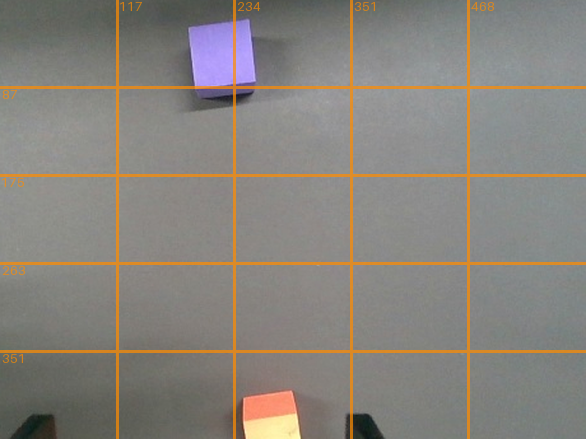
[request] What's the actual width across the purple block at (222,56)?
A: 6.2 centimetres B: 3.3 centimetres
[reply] A
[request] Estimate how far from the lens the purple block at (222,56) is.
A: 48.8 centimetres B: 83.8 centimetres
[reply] A
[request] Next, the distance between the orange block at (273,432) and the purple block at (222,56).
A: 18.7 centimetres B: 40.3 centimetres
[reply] B
